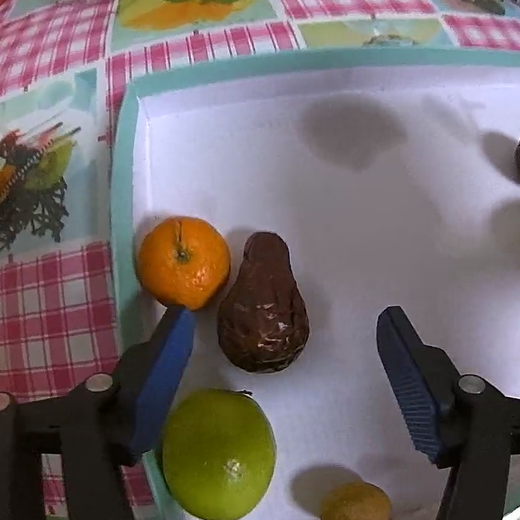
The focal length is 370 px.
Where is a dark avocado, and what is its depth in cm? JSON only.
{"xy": [264, 313], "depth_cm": 12.0}
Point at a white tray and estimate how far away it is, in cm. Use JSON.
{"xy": [335, 80], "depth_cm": 19.4}
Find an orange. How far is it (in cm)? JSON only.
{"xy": [183, 262], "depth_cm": 12.6}
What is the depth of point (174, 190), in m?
0.169
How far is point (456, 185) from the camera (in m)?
0.179
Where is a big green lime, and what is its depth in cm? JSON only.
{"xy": [219, 454], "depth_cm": 9.5}
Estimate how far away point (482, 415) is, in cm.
6.0
